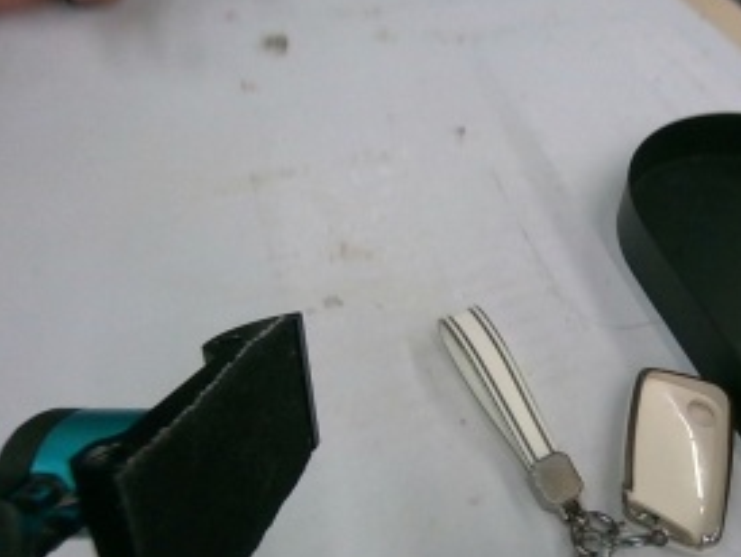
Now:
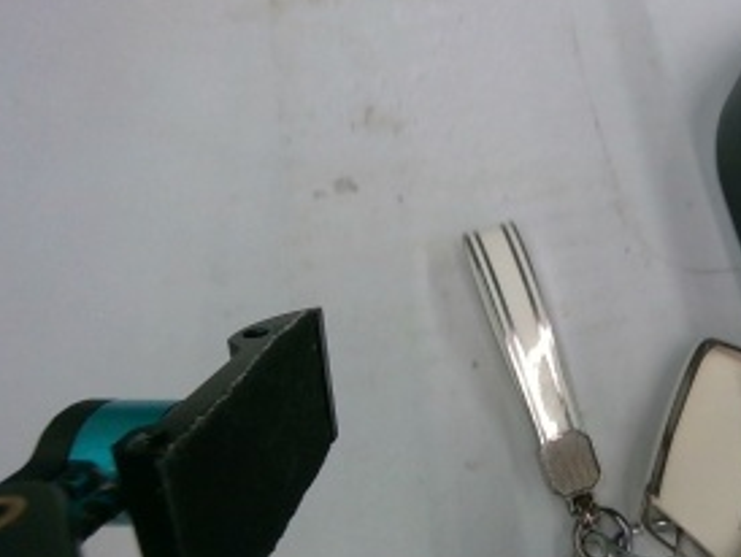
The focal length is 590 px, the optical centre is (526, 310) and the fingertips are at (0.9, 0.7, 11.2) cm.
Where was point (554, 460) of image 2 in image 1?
[543, 478]
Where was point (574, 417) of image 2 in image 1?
[553, 444]
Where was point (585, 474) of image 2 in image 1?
[570, 485]
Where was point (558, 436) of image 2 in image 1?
[543, 458]
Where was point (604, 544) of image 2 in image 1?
[599, 538]
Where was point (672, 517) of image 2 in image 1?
[646, 507]
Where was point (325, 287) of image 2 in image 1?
[327, 380]
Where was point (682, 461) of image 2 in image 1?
[645, 461]
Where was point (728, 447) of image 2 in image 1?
[678, 445]
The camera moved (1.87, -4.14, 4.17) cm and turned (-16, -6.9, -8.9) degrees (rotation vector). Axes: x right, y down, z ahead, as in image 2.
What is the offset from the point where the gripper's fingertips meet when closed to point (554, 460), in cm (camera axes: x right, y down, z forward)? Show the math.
Same point in image 1: (543, 478)
Lens distortion: small
Without the rotation = (543, 478) rotated by (16, 6.9, 8.9) degrees = (600, 316)
Shift in y = 316 − 460 = -144 px
Pixels from centre = 316 − 310 = 6 px
Depth = (focal length × move down − pixels from centre × move ahead) ÷ shift = (590 × (-4.14) − 6 × 4.17) ÷ (-144) = (-2442.6 − 25.02) ÷ (-144) = -2467.62 ÷ (-144) = 17.1 cm
Right of the camera = (x − centre x) × depth ÷ focal length = (554 − 526) × 17.1 ÷ 590 = 0.8 cm
Down from the camera = (y − centre y) × depth ÷ focal length = (460 − 310) × 17.1 ÷ 590 = 4.3 cm
Offset = (right, down, depth) − fingertips = (0.8, 4.3, 17.1) − (0.9, 0.7, 11.2) = (-0.1, 3.6, 5.9) cm
If I closed now, would that point be between the fingertips? no
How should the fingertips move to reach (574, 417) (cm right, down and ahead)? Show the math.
Same point in image 1: (553, 444)
Lens distortion: small
Without the rotation = (553, 444) rotated by (16, 6.9, 8.9) degrees = (615, 286)
Shift in y = 286 − 417 = -131 px
Pixels from centre = 286 − 310 = -24 px
Depth = (focal length × move down − pixels from centre × move ahead) ÷ shift = (590 × (-4.14) − (-24) × 4.17) ÷ (-131) = (-2442.6 − (-100.08)) ÷ (-131) = -2342.52 ÷ (-131) = 17.9 cm
Right of the camera = (x − centre x) × depth ÷ focal length = (574 − 526) × 17.9 ÷ 590 = 1.5 cm
Down from the camera = (y − centre y) × depth ÷ focal length = (417 − 310) × 17.9 ÷ 590 = 3.2 cm
Offset = (right, down, depth) − fingertips = (1.5, 3.2, 17.9) − (0.9, 0.7, 11.2) = (0.6, 2.5, 6.7) cm
If I closed now, would that point be between the fingertips? no
